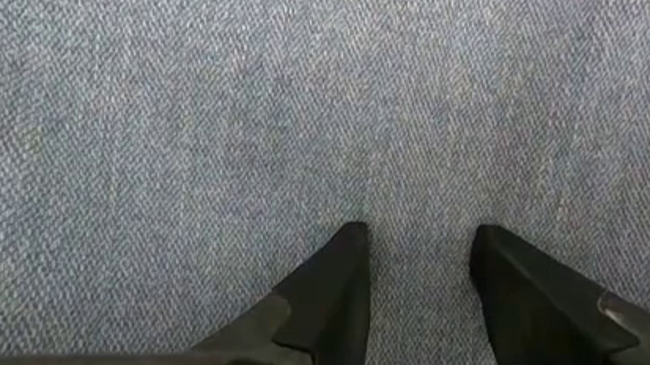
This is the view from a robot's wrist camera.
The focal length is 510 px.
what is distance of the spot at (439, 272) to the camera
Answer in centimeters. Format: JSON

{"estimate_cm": 10.7}

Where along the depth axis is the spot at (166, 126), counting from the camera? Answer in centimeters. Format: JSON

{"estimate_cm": 10.9}

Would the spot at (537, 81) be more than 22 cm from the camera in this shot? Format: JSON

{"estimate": false}

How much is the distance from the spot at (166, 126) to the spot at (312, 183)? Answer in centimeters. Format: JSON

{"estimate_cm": 3.2}

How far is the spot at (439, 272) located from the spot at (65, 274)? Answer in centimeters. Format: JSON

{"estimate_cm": 7.9}

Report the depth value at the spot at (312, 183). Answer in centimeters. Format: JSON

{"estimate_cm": 10.7}

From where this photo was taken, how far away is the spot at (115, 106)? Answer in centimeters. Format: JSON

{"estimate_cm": 10.9}

